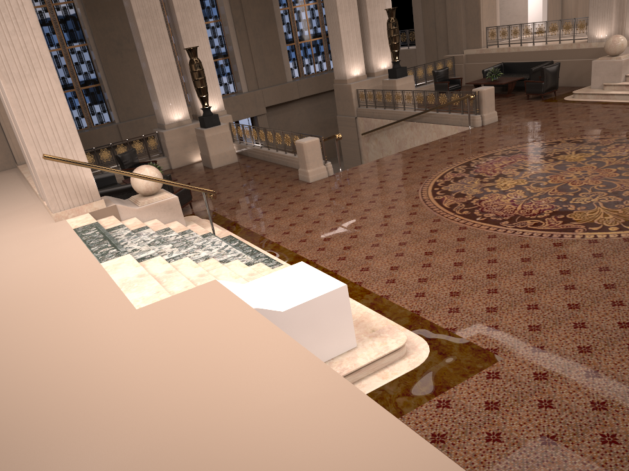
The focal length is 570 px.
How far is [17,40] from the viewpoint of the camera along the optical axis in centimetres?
763

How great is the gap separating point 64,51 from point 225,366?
19.6 metres

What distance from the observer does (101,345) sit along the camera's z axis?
14.5 feet

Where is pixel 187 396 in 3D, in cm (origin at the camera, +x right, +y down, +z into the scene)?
(-82, 103, 356)

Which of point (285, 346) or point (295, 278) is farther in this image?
point (295, 278)

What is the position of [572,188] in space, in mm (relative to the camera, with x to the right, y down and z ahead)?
(3942, -702, 8744)

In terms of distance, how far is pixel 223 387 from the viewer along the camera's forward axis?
3.59 m

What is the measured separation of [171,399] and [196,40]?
13282 millimetres

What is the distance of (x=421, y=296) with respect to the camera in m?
6.33

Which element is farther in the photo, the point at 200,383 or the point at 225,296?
the point at 225,296

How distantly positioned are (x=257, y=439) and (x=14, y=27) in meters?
6.88

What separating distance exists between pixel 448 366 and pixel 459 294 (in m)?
1.40

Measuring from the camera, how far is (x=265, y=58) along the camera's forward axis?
23.4 m

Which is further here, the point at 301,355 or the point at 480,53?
the point at 480,53

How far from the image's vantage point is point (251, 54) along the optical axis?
75.7 ft

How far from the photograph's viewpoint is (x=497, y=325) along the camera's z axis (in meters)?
5.50

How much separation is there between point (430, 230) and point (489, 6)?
13.6 m

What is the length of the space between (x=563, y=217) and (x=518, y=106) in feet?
27.0

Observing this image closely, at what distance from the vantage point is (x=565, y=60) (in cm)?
1636

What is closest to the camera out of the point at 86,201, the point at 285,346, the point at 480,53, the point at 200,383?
the point at 200,383

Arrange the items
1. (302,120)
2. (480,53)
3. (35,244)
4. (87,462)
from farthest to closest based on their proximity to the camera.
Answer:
(302,120), (480,53), (35,244), (87,462)

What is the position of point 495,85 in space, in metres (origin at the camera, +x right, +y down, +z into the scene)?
(5.44, -4.48, 17.61)

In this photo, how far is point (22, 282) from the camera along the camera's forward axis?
20.1 feet
